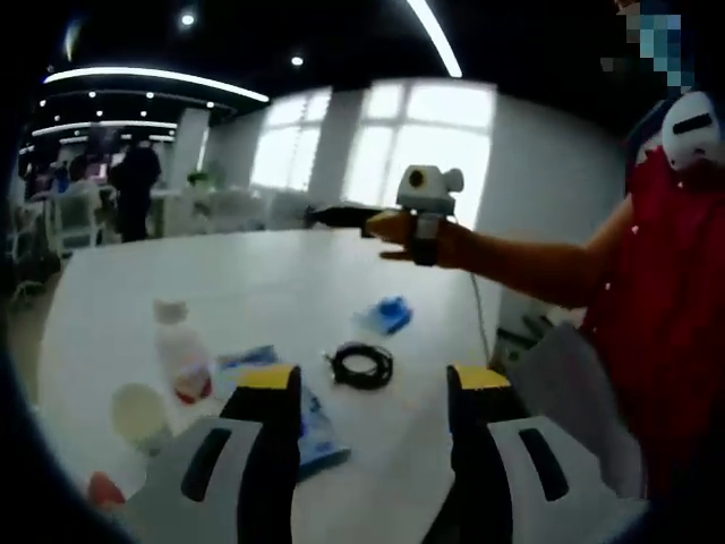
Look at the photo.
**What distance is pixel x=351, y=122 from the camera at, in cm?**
291.2 cm

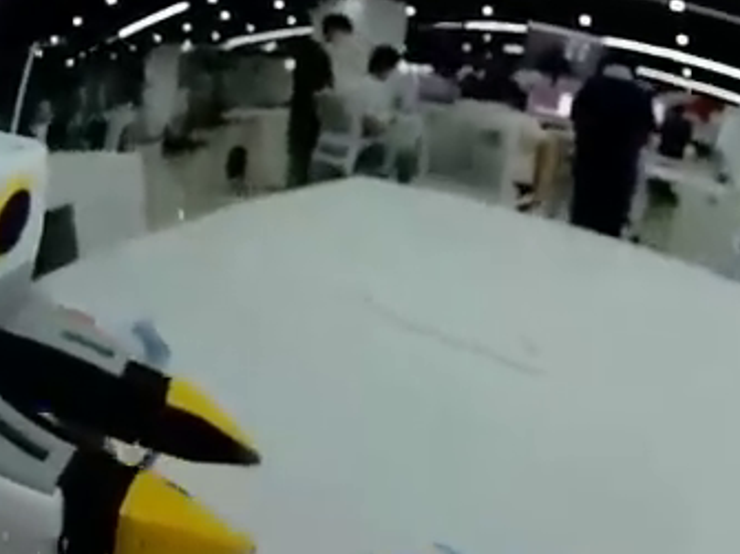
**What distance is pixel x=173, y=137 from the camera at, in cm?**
577.2 cm

